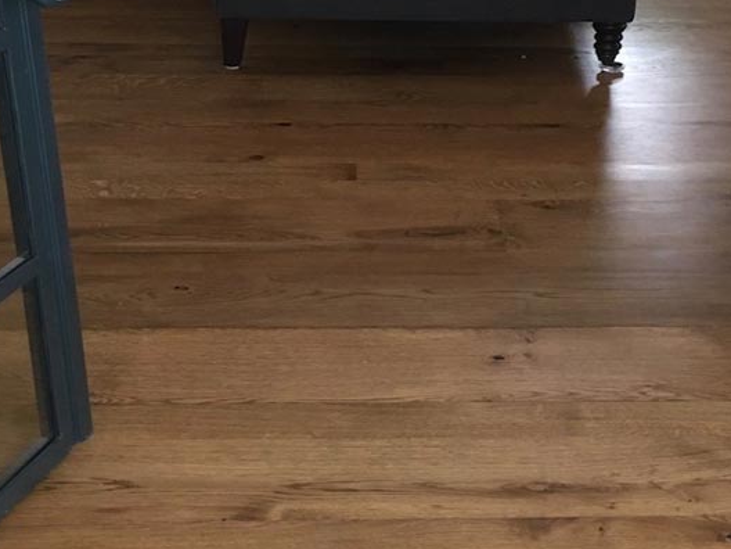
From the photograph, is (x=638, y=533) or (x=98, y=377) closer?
(x=638, y=533)

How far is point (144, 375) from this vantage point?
2232 mm

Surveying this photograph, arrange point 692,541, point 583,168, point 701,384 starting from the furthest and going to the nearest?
point 583,168 → point 701,384 → point 692,541

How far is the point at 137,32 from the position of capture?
396 cm

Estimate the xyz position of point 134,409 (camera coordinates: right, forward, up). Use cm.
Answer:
(-37, 214, -22)

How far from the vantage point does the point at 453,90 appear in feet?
11.5

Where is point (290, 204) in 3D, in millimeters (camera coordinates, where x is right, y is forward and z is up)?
(-162, 2854, 152)

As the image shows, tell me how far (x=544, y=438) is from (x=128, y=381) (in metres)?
0.71

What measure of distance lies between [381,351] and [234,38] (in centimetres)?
159

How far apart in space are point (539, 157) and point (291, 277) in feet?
2.74

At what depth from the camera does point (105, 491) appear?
1.94 metres

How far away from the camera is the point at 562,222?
2.76 meters

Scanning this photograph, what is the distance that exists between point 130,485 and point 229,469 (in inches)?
5.7

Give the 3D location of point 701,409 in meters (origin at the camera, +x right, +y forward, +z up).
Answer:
(0.56, 2.10, -0.23)

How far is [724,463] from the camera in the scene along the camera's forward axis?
1968 mm

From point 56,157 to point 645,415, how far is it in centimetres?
101

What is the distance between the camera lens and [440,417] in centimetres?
210

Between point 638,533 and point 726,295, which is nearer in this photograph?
point 638,533

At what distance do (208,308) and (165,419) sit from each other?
0.37m

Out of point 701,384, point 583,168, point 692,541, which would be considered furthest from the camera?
point 583,168

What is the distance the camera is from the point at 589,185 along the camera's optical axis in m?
2.95

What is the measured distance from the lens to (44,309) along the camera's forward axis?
1.86m

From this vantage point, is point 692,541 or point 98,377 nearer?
point 692,541
